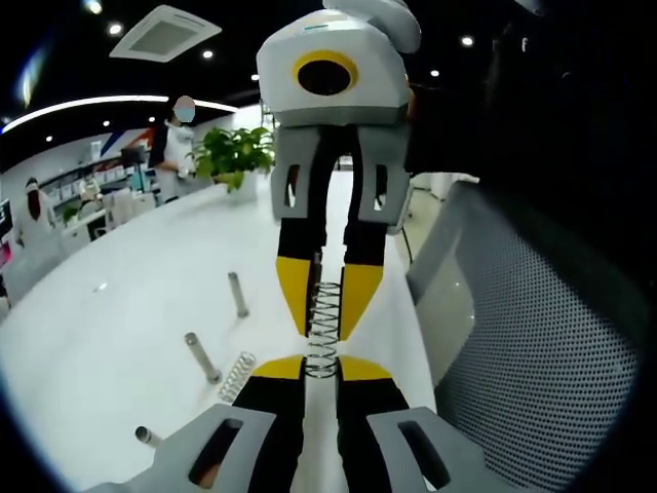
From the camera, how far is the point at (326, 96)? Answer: Estimated at 3.4 in.
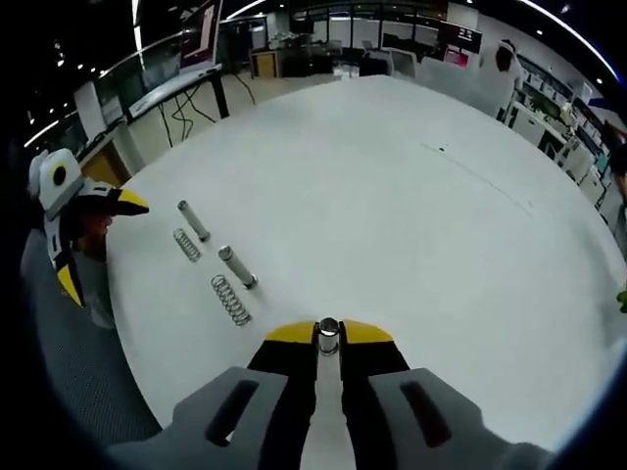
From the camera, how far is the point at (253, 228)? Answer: Estimated at 9.1 in.
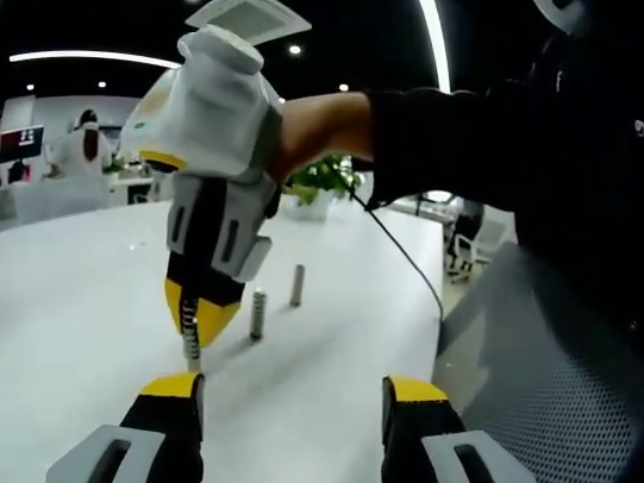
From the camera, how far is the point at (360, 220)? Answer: Estimated at 47.3 in.
